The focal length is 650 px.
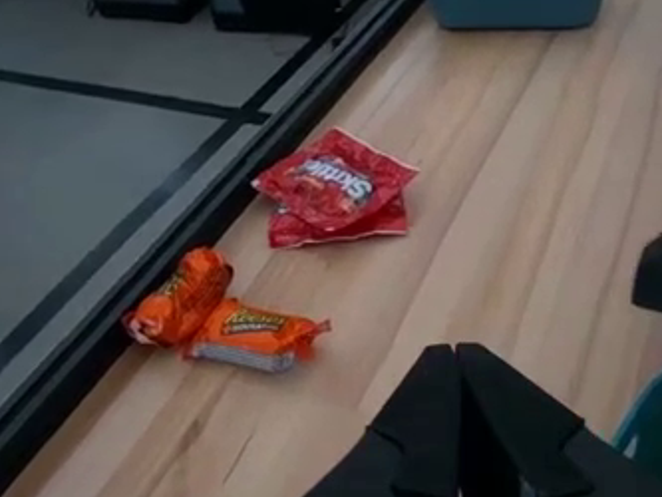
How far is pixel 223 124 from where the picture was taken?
84.70 inches

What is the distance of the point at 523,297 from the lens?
32.6 centimetres

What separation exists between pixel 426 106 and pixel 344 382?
243mm

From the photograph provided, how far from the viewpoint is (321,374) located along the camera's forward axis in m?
0.314

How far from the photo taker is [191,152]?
6.767 ft

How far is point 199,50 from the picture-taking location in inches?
101.65

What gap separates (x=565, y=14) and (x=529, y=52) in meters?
0.045

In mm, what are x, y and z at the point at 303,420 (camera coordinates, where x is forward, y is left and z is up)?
(297, 12, -79)

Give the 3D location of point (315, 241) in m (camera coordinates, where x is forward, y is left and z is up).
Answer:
(0.379, 0.008, 0.004)

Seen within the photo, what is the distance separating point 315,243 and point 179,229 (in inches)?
3.13

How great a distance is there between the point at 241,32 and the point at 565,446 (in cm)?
275.8

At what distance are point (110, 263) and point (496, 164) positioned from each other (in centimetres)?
150.0

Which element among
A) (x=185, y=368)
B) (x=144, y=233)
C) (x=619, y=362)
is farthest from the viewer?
(x=144, y=233)

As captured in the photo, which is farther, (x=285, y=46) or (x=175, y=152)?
(x=285, y=46)

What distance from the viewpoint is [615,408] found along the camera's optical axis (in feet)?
0.889

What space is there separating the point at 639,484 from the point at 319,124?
0.436 metres

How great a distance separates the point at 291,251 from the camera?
0.382 m

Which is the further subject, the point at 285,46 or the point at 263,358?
the point at 285,46

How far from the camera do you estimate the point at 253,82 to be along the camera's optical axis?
232.5 cm

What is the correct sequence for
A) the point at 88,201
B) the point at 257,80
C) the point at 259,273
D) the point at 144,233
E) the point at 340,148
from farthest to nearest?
the point at 257,80, the point at 88,201, the point at 144,233, the point at 340,148, the point at 259,273

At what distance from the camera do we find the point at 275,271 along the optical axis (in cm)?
37.2

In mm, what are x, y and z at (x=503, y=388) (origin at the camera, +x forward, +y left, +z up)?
(84, -23, -19)

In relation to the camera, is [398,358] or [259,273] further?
[259,273]
